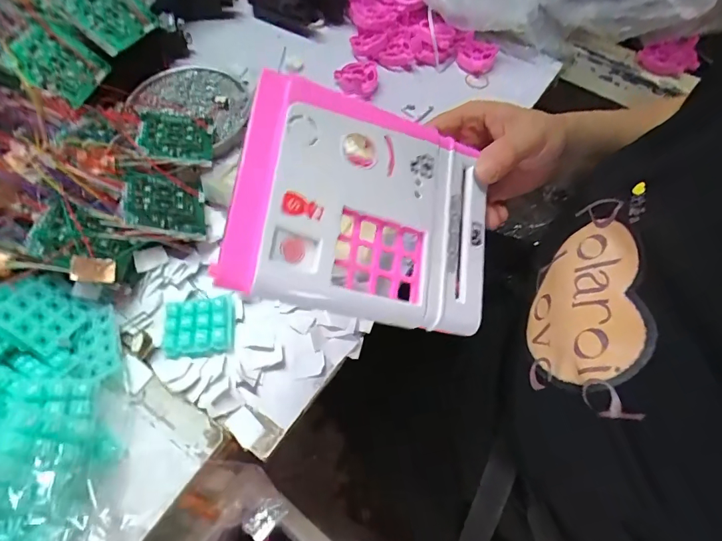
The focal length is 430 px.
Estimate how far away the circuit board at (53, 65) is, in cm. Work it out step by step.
Endpoints: (10, 42), (97, 87)
Real size ≈ 9.8 cm
Size in pixels = sqrt((97 - 10)^2 + (87 - 42)^2) = 98 px
Distance = focal length * real size / size in pixels = 430 * 9.8 / 98 = 43.0 cm
